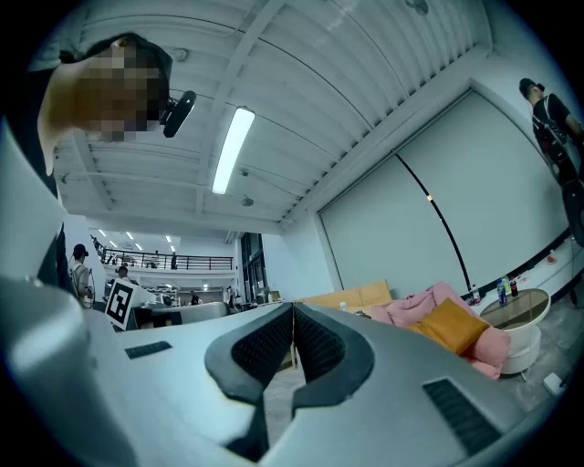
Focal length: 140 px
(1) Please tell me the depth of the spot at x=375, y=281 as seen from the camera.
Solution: 1.783 meters
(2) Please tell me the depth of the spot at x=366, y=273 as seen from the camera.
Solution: 1.913 meters
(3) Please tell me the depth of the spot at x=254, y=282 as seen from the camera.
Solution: 4.948 meters
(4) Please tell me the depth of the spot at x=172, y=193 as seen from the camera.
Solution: 1.868 meters
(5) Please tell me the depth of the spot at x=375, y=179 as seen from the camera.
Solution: 1.867 meters
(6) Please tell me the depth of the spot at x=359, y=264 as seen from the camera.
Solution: 2.023 meters
